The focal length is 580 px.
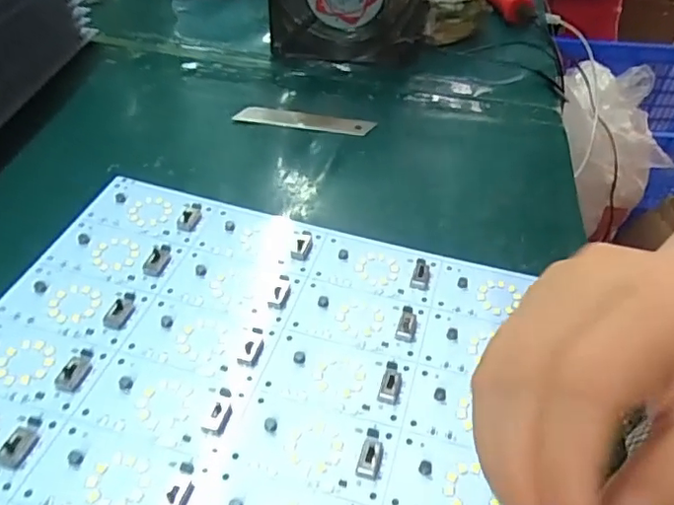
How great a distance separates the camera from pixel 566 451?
0.431 feet

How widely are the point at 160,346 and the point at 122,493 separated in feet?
0.20

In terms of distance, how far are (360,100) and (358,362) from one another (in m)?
0.26

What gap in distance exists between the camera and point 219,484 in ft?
0.68

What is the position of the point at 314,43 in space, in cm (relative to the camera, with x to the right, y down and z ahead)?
(-1.9, -17.6, 49.2)

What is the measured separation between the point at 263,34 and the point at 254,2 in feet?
0.27

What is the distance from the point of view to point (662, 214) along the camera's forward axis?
1.09 metres

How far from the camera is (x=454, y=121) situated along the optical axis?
0.45 meters

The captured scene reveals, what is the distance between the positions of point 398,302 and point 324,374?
51 mm

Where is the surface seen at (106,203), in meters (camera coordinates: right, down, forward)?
(-0.118, -0.025, 0.306)

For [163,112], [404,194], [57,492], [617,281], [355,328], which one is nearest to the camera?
[617,281]

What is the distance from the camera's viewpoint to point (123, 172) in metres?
0.38

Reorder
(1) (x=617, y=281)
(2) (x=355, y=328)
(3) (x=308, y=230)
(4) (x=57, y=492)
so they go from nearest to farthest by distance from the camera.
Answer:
(1) (x=617, y=281) < (4) (x=57, y=492) < (2) (x=355, y=328) < (3) (x=308, y=230)

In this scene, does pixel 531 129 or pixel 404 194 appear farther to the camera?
pixel 531 129

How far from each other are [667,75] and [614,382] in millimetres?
1511

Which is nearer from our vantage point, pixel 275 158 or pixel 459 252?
pixel 459 252

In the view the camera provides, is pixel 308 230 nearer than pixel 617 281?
No

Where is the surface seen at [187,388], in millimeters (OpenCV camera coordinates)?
(-59, 54, 235)

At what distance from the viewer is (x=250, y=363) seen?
0.24m

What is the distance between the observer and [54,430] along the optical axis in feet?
0.72

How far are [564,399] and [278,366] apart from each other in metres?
0.14

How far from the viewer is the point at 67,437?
8.61 inches

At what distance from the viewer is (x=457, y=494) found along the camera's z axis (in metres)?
0.21
